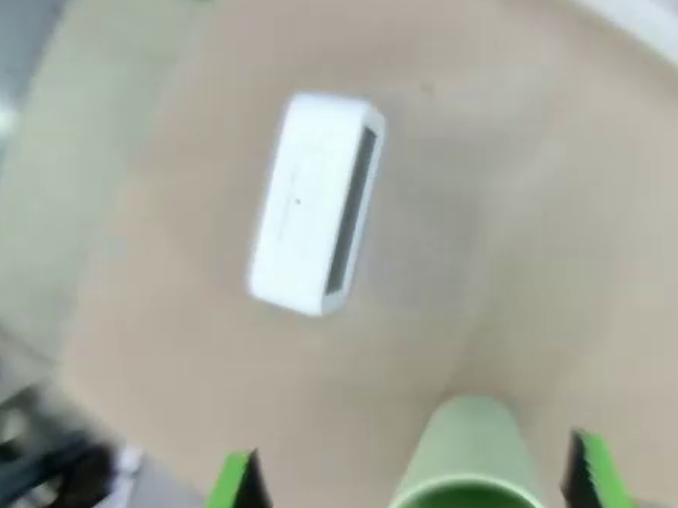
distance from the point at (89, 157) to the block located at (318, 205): 1.359 metres
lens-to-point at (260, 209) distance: 0.411 metres
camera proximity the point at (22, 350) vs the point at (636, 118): the point at (636, 118)
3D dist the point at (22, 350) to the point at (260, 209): 1.545 metres
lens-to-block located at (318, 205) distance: 0.329 metres
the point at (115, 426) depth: 0.455 metres
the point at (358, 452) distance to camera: 0.402 metres
